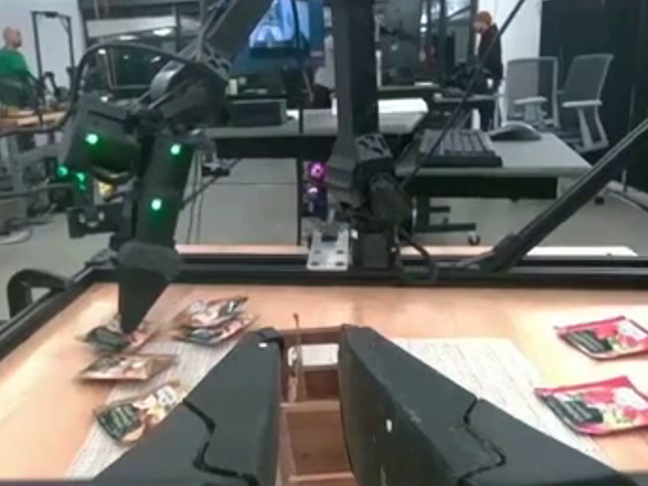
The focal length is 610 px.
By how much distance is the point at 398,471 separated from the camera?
77mm

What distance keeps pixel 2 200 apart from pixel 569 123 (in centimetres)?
444.6

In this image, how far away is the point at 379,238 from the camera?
0.77 m

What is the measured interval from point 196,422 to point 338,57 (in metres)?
0.68

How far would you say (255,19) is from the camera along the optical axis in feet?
2.05

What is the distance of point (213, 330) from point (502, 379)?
0.899ft

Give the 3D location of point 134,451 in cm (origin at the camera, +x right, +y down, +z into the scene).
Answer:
(-2.0, 2.2, 6.2)

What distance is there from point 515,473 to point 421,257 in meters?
0.76

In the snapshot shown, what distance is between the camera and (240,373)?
8.3 cm

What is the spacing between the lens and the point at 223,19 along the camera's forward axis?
60.6cm

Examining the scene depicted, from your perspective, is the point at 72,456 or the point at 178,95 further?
the point at 178,95

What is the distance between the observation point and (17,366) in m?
0.55

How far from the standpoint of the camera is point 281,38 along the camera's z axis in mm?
1480

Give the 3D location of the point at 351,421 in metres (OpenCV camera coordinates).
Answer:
(0.004, 0.027, 0.095)

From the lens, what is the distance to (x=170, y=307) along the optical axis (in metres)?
0.69

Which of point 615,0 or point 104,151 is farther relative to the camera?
point 615,0

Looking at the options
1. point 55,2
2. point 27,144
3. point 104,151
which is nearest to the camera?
point 104,151
